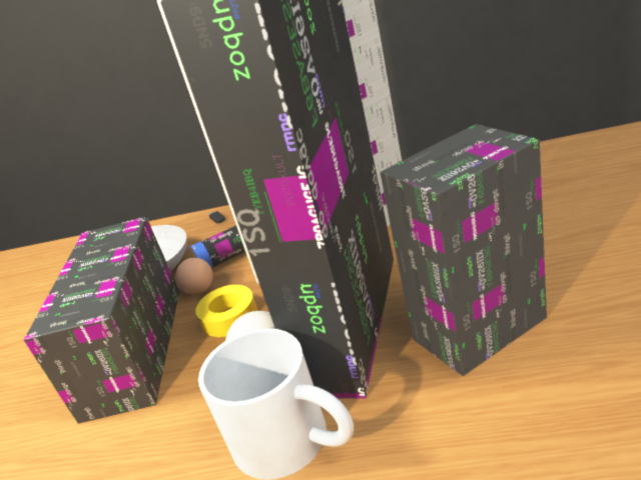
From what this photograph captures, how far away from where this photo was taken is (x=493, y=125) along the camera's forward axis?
1060mm

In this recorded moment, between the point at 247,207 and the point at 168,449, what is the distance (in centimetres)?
21.4

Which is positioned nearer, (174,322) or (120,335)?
(120,335)

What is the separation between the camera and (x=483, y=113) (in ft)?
3.441

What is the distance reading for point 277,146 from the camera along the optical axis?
0.346 metres

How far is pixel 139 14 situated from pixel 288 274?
2.469ft

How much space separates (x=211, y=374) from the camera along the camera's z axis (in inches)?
16.45

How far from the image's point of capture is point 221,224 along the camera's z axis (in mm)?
768

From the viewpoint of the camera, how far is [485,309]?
0.433 metres

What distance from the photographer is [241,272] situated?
65.4 cm

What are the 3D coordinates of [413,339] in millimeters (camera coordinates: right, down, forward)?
(79, 85, 495)

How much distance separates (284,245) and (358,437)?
154 millimetres

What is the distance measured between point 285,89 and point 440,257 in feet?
0.512

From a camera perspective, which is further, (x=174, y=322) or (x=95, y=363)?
(x=174, y=322)

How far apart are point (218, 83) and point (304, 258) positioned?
0.126m

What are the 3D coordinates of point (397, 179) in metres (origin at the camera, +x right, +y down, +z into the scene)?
(0.053, -0.042, 0.399)

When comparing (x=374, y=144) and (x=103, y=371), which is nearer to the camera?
(x=103, y=371)

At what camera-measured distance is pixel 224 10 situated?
0.308 m

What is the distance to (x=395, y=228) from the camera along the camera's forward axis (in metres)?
0.433

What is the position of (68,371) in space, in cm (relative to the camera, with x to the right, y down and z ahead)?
(-20.6, 10.8, 47.3)

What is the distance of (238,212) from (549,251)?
1.073 ft
